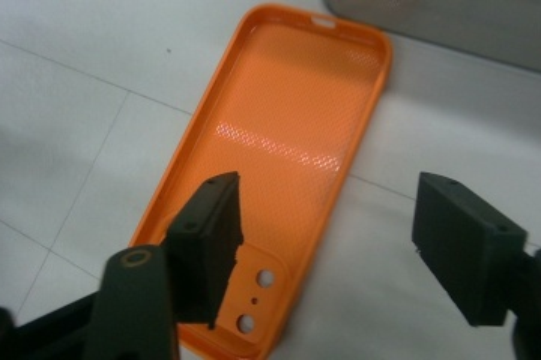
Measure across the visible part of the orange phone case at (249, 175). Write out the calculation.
Real size ≈ 7.6 cm
Edge pixels: (179, 144), (330, 211)
Size in pixels = √((330 - 179)² + (211 - 144)²) = 165 px
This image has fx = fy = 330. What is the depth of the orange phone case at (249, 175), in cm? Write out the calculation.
Depth = focal length × real size / size in pixels = 330 × 7.6 / 165 = 15.2 cm
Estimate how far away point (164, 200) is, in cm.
15.1
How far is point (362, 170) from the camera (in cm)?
14.0
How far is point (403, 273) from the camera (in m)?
0.129
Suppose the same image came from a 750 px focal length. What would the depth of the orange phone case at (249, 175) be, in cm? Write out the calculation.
Depth = focal length × real size / size in pixels = 750 × 7.6 / 165 = 34.5 cm
